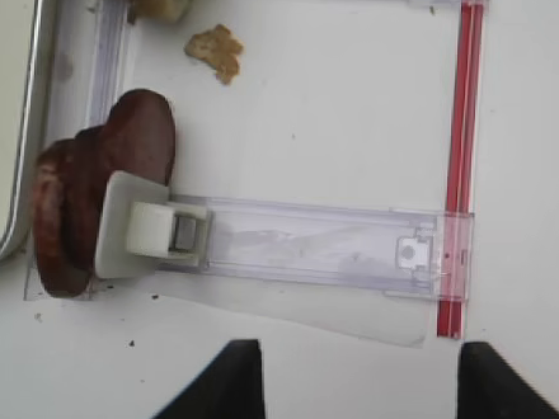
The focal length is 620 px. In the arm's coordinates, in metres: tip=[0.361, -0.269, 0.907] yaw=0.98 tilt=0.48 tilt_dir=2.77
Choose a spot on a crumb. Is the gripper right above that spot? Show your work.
Crumb: pixel (215, 47)
Where the gripper would land: (398, 326)
Error right in the image ~ -0.082 m
Error up in the image ~ 0.124 m
Image right, in the arm's axes = (cos(yaw), sin(yaw)) = (cos(0.98), sin(0.98)) = (0.557, 0.830)
Image up, in the arm's axes = (-sin(yaw), cos(yaw)) = (-0.830, 0.557)
Move = error right * image right + error up * image up = -0.082 * (0.557, 0.830) + 0.124 * (-0.830, 0.557) = (-0.149, 0.001) m
New position = tip + move = (0.361, -0.269) + (-0.149, 0.001) = (0.212, -0.268) m
Length of the move = sqrt((-0.149)**2 + 0.001**2) = 0.149 m
Lined up (within 0.02 m)? 0.149 >= 0.02, so no
